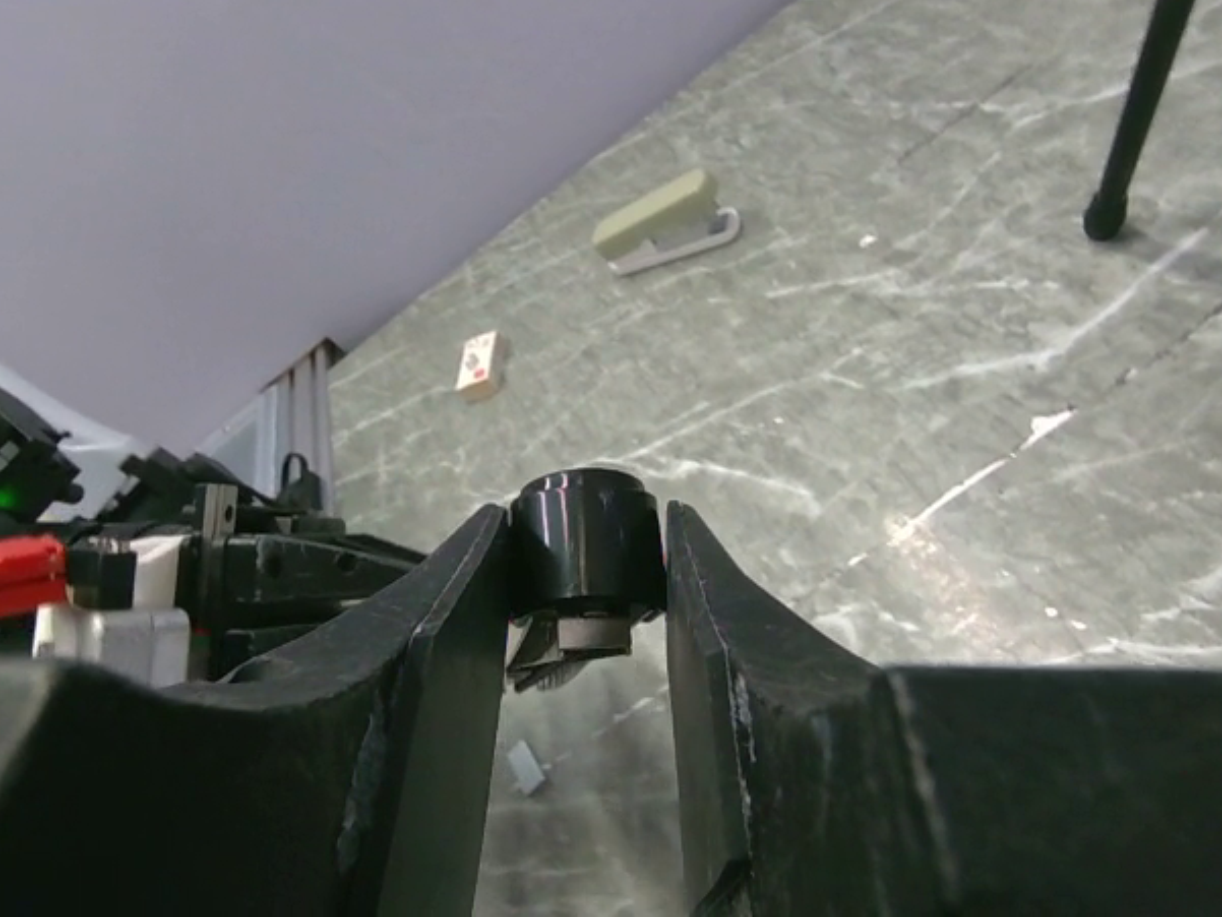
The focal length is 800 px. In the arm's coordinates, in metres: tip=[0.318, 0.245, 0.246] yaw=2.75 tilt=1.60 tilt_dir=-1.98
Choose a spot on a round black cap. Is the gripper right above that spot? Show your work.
Round black cap: pixel (588, 527)
Going straight down, the gripper lands at: (587, 523)
Gap right in the image ≈ 0.006 m
Gap up in the image ≈ -0.007 m
Image right, in the arm's axes = (cos(yaw), sin(yaw)) = (cos(2.75), sin(2.75)) = (-0.924, 0.382)
Image up, in the arm's axes = (-sin(yaw), cos(yaw)) = (-0.382, -0.924)
Move = gap right × image right + gap up × image up = 0.006 × (-0.924, 0.382) + (-0.007) × (-0.382, -0.924) = (-0.003, 0.009) m
New position = tip + move = (0.318, 0.245) + (-0.003, 0.009) = (0.315, 0.254) m
Distance to move = √((-0.003)² + 0.009²) = 0.009 m
Lined up (within 0.02 m)? 0.009 < 0.02, so yes
